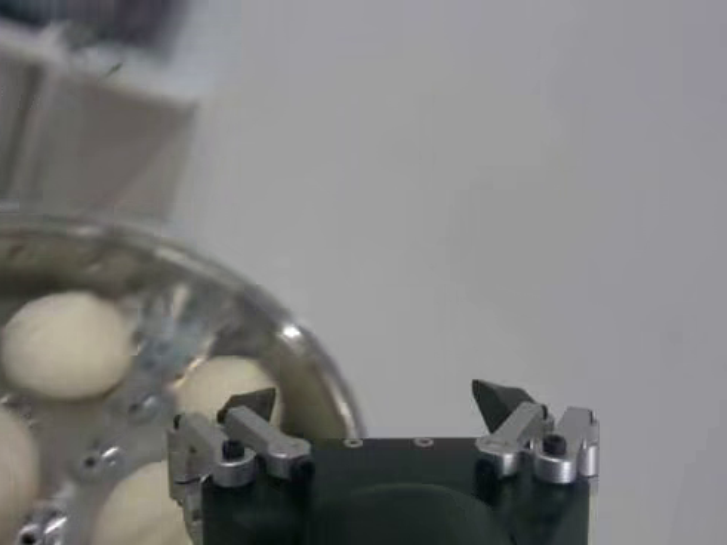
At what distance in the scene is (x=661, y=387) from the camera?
0.389 m

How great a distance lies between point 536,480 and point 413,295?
389 mm

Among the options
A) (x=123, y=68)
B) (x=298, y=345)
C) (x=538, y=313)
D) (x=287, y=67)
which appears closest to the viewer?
(x=298, y=345)

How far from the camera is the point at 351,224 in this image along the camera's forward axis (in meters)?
0.596

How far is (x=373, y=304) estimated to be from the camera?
567 mm

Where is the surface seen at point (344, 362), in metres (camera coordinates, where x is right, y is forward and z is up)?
(-0.024, 0.589, -0.108)

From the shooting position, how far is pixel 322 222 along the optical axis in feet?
2.053

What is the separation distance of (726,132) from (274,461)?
0.415 metres

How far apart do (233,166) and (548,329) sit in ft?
1.717

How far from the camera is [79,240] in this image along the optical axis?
0.347 meters

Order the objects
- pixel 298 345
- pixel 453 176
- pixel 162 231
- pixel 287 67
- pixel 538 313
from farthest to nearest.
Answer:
pixel 162 231 > pixel 287 67 > pixel 453 176 > pixel 538 313 > pixel 298 345

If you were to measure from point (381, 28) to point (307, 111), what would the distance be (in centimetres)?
14.1

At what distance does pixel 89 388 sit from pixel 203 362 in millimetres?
80

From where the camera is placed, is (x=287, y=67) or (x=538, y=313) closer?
(x=538, y=313)

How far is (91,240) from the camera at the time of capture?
0.351 meters

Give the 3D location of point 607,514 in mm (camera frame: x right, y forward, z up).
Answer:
(204, 403, -202)

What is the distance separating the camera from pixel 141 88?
0.750 metres

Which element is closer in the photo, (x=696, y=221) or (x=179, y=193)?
(x=696, y=221)

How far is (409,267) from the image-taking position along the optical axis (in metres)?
0.542

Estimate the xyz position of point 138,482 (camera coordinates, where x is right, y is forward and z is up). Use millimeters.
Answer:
(-129, 274, -120)

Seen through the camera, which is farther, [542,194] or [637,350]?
[542,194]

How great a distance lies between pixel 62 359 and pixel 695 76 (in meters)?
0.503

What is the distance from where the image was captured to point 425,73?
545 millimetres
